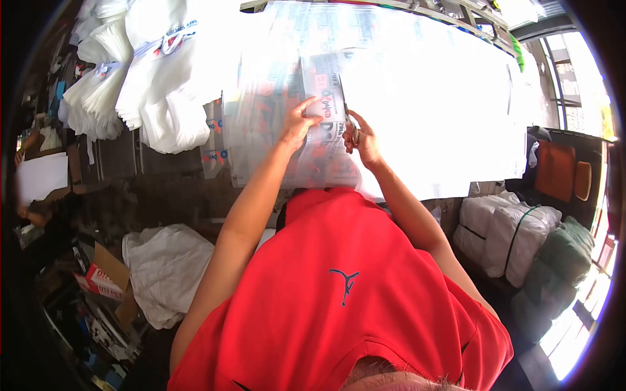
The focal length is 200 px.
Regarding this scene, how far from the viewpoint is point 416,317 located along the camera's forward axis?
159mm

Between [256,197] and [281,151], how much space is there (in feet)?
0.386

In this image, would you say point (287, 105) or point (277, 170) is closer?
point (277, 170)

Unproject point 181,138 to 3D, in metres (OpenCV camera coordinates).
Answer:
(-0.343, -0.136, 0.428)

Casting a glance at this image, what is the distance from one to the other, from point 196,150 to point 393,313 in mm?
707

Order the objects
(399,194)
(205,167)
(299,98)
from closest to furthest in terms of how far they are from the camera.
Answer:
(399,194) → (299,98) → (205,167)

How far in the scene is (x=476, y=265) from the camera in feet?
3.440

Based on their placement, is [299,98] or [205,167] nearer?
[299,98]

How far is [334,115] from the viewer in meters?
0.487

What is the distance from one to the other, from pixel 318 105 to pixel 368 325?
48.9cm

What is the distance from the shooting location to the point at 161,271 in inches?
33.15

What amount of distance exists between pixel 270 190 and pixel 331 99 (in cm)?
29.5

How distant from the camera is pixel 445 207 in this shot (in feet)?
4.673

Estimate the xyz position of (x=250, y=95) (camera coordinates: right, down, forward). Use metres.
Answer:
(-0.191, -0.290, 0.544)

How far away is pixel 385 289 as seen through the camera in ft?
0.667

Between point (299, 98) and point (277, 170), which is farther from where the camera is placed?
point (299, 98)

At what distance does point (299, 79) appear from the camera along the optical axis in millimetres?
524

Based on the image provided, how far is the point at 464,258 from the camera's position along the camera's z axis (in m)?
1.229

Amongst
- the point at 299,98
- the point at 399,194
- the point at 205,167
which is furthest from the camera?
the point at 205,167

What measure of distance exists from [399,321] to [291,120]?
441 millimetres

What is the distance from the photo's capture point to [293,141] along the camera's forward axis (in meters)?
0.454

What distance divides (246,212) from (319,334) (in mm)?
264

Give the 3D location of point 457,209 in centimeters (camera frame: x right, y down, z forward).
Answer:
(119.7, 15.6, 136.6)
